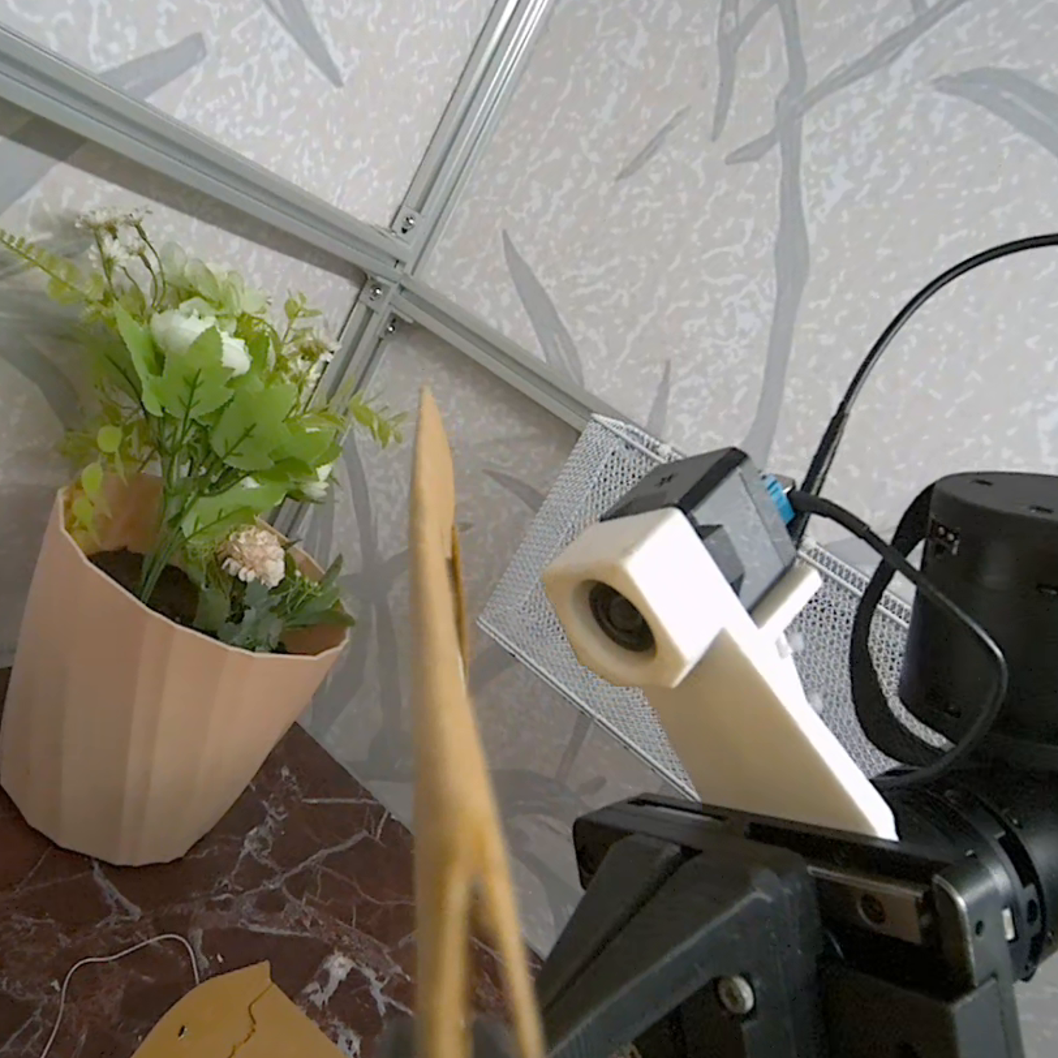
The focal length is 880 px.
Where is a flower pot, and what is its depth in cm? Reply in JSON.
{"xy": [143, 721], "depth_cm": 50.7}
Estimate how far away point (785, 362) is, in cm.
69.4
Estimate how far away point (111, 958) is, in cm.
50.7
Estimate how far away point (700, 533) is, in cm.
18.5
